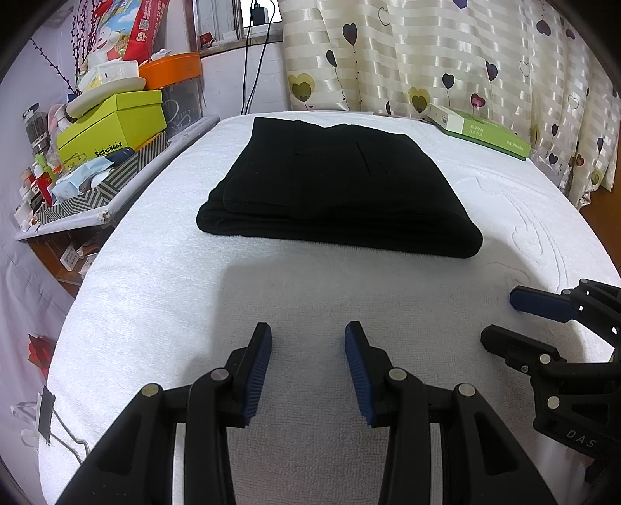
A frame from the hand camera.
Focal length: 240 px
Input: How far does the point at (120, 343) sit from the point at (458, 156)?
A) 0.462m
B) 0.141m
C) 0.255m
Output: A) 0.462m
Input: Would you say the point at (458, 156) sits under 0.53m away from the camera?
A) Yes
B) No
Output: A) Yes
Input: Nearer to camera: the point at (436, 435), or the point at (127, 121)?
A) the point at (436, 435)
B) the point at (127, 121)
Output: A) the point at (436, 435)
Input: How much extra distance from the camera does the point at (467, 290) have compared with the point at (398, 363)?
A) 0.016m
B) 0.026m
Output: B) 0.026m
